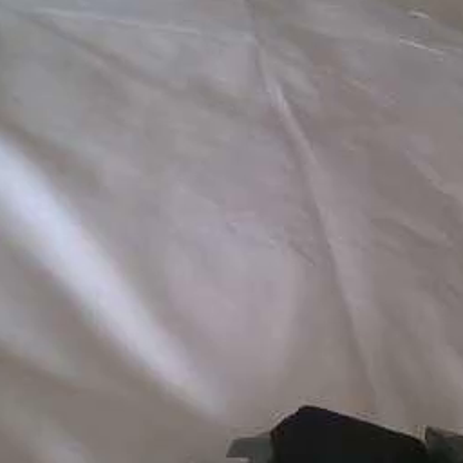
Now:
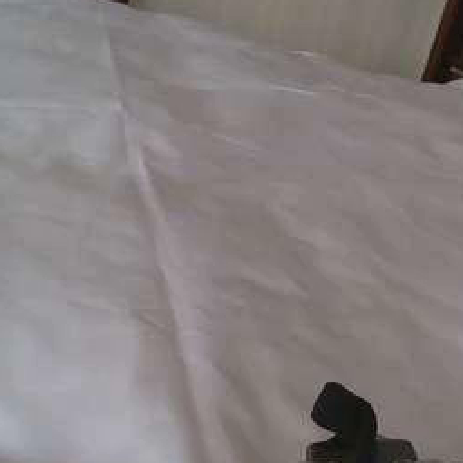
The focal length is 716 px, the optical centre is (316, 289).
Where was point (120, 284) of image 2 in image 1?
[275, 213]
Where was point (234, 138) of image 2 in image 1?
[365, 84]
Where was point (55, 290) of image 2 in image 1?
[211, 210]
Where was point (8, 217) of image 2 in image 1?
[157, 132]
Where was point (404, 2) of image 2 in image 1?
out of view
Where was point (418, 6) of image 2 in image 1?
out of view
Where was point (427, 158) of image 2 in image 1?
out of view
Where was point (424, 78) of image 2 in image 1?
out of view
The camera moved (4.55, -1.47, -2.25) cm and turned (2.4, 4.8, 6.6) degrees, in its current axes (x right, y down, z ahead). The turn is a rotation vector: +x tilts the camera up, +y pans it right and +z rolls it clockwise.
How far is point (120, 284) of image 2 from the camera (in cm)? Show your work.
Match in image 1: (275, 213)
Lens distortion: small
Corrected for the turn = (275, 213) rotated by (-2.4, -4.8, -6.6) degrees = (208, 251)
Disparity in x = 208 − 120 = 88 px
Pixels from centre = 208 − 316 = -108 px
Depth = (focal length × move right − pixels from centre × move ahead) / disparity = (716 × 4.55 − (-108) × (-2.25)) / 88 = (3257.8 − 243) / 88 = 3014.8 / 88 = 34.3 cm
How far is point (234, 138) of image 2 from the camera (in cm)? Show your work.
Match in image 1: (365, 84)
Lens distortion: small
Corrected for the turn = (365, 84) rotated by (-2.4, -4.8, -6.6) degrees = (283, 115)
Disparity in x = 283 − 234 = 49 px
Pixels from centre = 283 − 316 = -33 px
Depth = (focal length × move right − pixels from centre × move ahead) / disparity = (716 × 4.55 − (-33) × (-2.25)) / 49 = (3257.8 − 74.25) / 49 = 3183.55 / 49 = 65.0 cm
